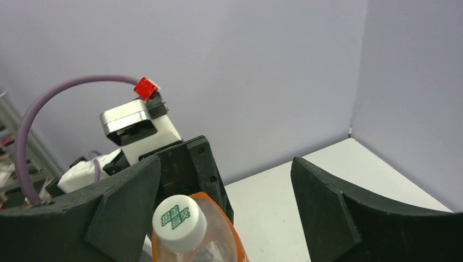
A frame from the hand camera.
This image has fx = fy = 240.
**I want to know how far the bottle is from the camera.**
about 141 mm

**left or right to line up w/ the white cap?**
left

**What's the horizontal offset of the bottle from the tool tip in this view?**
left: 18 mm

